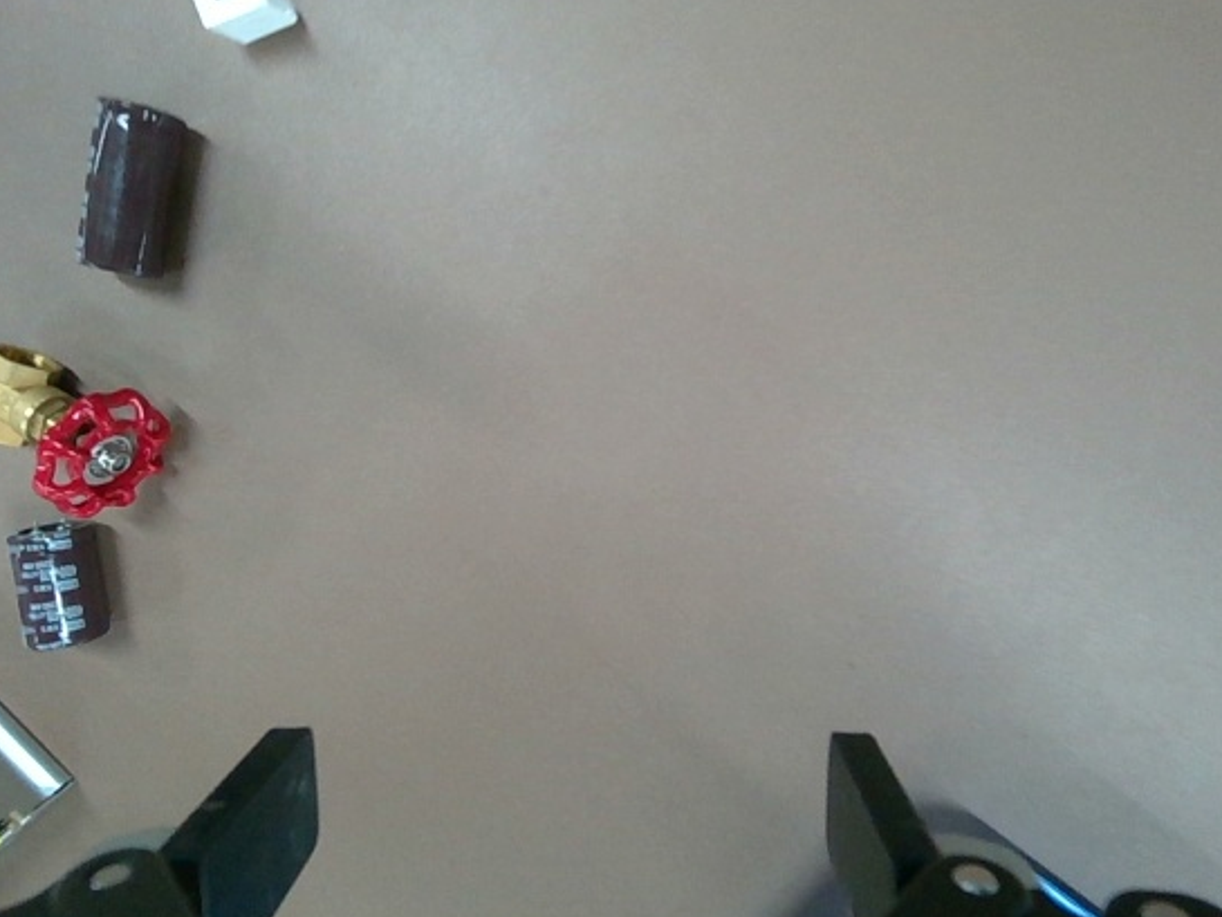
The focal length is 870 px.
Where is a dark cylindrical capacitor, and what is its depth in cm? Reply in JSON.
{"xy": [63, 597], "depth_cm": 33.7}
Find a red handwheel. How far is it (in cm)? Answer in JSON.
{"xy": [97, 454], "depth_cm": 31.5}
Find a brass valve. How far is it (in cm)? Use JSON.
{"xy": [23, 402], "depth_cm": 32.7}
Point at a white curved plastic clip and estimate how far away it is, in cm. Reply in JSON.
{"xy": [243, 14], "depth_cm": 30.8}
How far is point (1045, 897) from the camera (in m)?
0.106
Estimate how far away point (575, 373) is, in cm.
34.4
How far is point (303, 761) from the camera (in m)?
0.147
